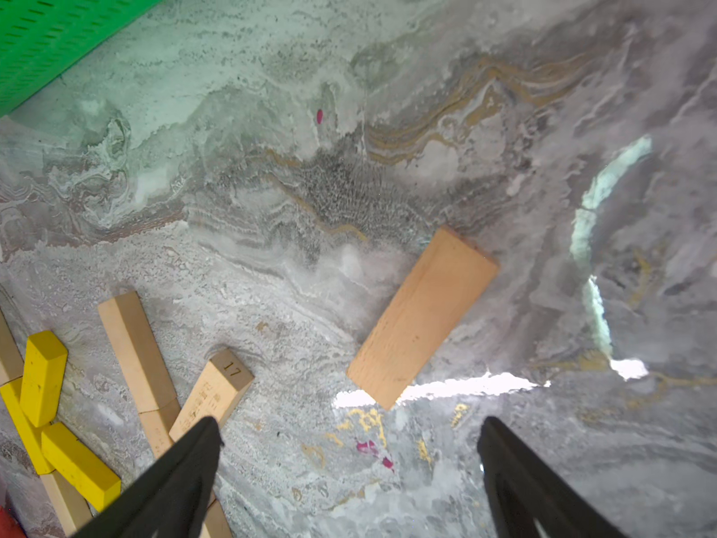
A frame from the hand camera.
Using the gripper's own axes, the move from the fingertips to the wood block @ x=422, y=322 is three centimetres right, two centimetres up and three centimetres forward.
